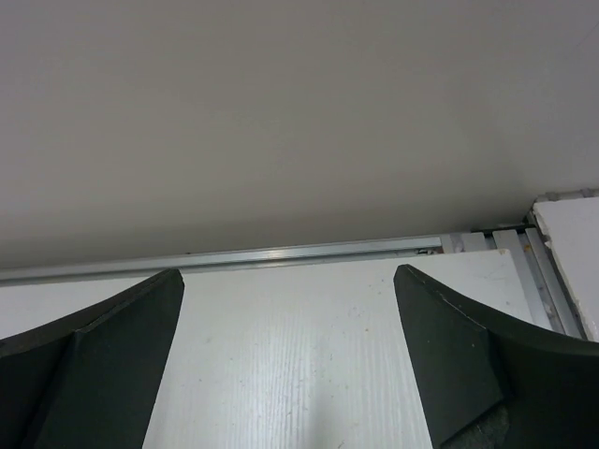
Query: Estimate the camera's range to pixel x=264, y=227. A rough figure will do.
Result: 38 centimetres.
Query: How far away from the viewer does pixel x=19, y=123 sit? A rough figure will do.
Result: 27 centimetres.
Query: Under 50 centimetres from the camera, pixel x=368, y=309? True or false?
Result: True.
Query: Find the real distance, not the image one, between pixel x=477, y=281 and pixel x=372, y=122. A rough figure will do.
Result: 15 centimetres.
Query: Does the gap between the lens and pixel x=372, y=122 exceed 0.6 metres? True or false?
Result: False.
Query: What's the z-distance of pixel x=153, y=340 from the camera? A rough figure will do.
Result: 12 centimetres.
